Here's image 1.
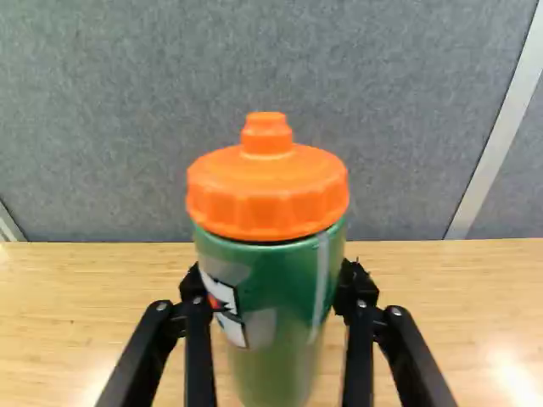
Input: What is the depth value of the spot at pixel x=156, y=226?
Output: 37.0cm
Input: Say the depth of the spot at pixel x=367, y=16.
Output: 22.8cm
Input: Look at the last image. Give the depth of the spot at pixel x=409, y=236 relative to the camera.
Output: 38.4cm
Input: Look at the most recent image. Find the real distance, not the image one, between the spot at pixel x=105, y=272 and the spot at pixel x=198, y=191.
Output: 32.7cm
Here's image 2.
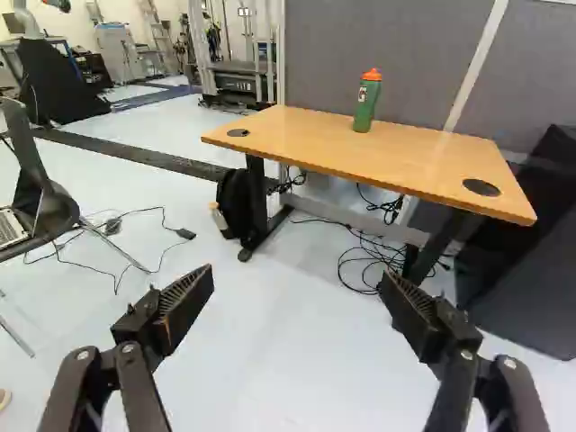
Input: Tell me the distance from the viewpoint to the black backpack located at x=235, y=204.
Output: 120.1cm
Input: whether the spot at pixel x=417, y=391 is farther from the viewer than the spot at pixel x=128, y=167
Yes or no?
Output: no
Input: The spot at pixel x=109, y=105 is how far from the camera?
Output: 331.6cm
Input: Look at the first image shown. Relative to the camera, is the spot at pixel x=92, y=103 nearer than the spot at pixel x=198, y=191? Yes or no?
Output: no
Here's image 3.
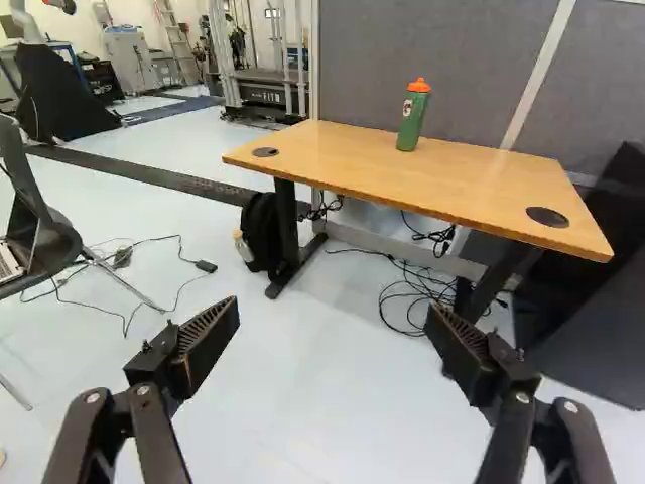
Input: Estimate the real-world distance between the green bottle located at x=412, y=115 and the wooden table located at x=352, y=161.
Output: 25.8cm
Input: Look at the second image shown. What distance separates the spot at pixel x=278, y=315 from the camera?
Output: 100.8cm
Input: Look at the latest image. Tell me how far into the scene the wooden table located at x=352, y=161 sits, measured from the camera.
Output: 79.1cm
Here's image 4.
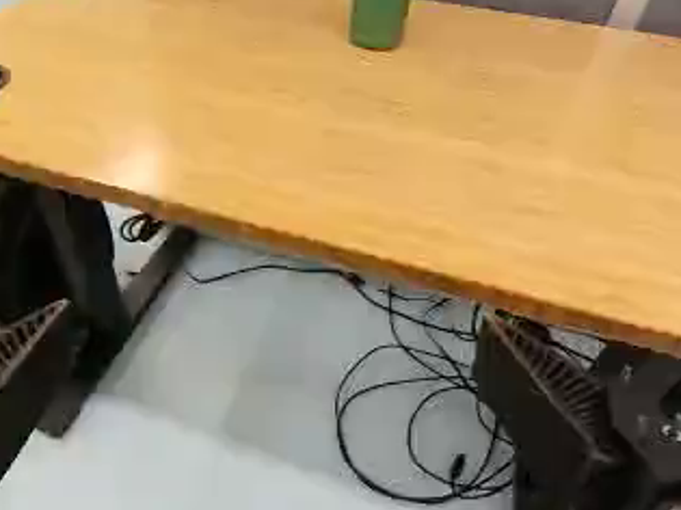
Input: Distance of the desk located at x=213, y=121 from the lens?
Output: 52.1cm
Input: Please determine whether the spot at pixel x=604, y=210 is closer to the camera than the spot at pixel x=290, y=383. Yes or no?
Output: yes
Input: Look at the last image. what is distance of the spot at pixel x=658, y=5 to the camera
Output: 80.9cm
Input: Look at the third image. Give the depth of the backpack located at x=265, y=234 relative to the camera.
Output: 118.8cm
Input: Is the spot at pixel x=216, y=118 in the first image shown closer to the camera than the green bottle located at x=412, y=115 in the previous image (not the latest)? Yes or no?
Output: yes
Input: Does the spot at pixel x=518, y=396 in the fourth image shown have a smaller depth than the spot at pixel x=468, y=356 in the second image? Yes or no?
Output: no
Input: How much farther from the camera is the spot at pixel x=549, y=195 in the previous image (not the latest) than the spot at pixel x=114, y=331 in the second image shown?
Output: 54.8cm
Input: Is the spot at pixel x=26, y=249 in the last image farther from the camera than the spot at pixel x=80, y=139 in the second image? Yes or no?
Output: no
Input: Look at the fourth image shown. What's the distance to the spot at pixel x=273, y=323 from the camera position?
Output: 118.7cm
